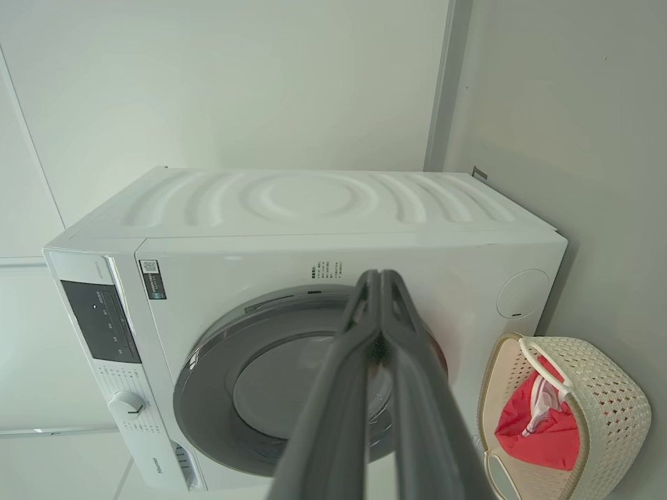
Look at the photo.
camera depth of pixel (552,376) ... 43 cm.
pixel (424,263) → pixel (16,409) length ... 171 cm.
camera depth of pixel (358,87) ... 98 cm.
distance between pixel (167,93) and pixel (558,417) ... 113 cm.
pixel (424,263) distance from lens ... 54 cm.
